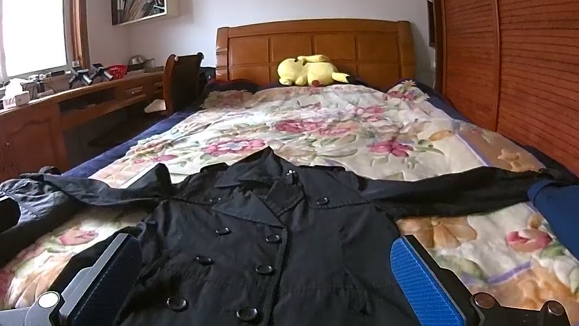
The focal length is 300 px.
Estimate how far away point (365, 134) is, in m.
0.95
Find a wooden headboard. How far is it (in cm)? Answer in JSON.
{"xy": [374, 50], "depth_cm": 184.4}
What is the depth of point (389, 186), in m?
0.53
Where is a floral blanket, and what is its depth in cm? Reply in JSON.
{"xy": [392, 135], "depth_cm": 92.6}
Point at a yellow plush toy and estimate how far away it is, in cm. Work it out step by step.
Pixel: (315, 70)
Edge pixels: (278, 73), (335, 69)
Size in the image = sqrt((335 - 278)**2 + (73 - 69)**2) = 57 px
True size ~ 35.9 cm
Depth = focal length * true size / size in the image = 300 * 35.9 / 57 = 188.9 cm
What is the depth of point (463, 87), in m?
1.25
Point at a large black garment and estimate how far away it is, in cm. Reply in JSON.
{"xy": [267, 309], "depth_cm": 30.5}
